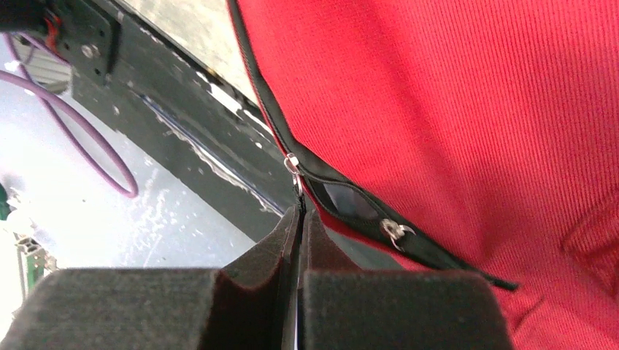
Which is nearer to the camera, would you say: the point at 325,74 or the point at 171,276?
Answer: point at 171,276
What depth would a depth sensor at the camera report for the point at 466,33, in m? No need to be exact. Number only.
Answer: 0.11
Taking depth into account, what's the distance between the point at 171,276 and the point at 325,74, in m? No need to be exact. Number only.
Answer: 0.11
